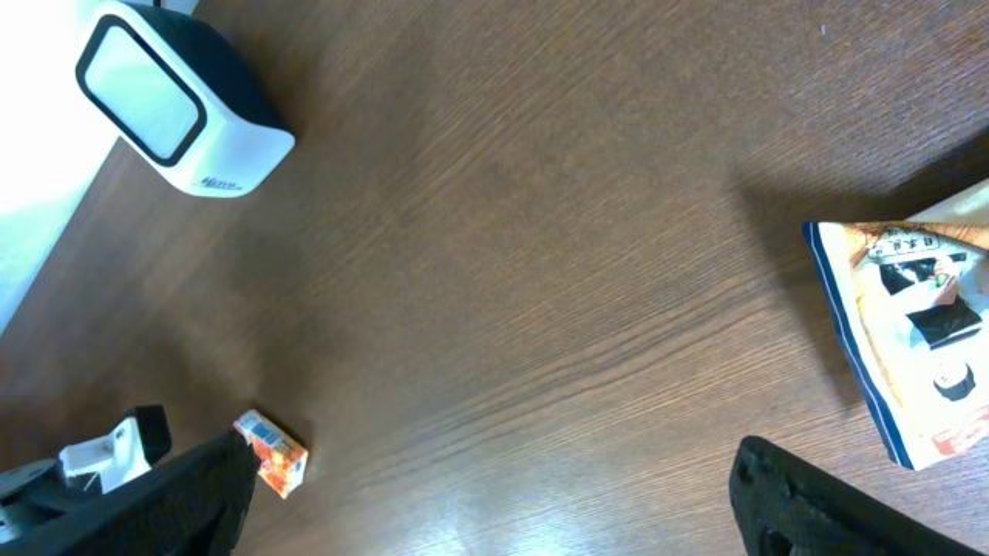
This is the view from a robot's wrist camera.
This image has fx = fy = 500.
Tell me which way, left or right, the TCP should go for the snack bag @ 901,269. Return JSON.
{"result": "right"}
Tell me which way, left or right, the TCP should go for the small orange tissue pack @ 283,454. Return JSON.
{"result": "left"}
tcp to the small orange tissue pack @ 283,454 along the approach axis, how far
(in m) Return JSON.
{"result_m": 0.280}
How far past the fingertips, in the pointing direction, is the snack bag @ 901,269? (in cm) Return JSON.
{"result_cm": 12.4}
